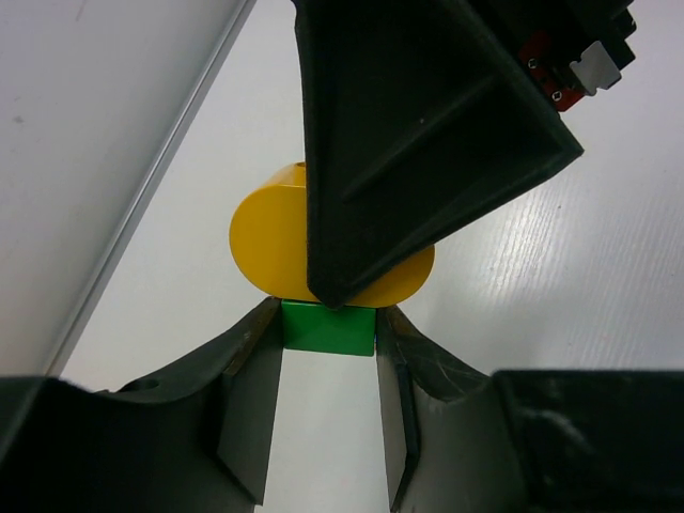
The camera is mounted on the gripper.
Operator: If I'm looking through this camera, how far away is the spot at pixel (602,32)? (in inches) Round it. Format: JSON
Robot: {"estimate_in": 3}
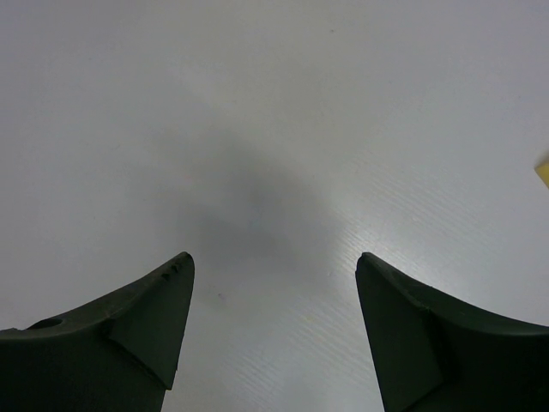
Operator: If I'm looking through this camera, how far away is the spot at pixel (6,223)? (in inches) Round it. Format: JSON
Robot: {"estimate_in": 12}
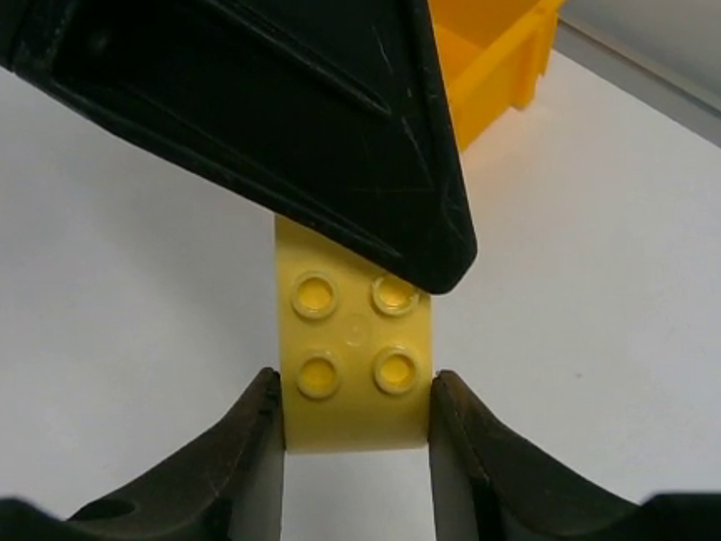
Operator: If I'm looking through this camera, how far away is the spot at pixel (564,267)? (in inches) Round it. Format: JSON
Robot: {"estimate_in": 15}
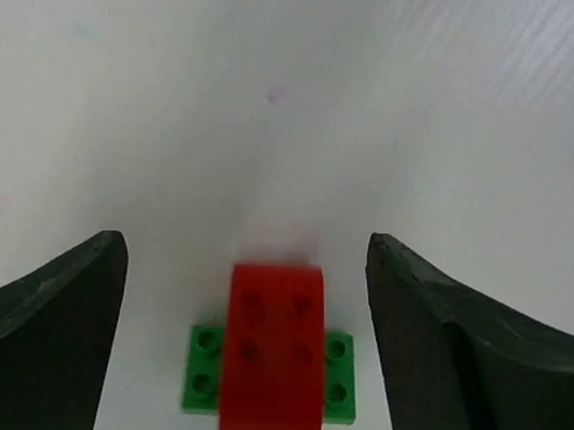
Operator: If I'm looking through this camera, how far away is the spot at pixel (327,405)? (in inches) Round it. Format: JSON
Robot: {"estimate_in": 8}
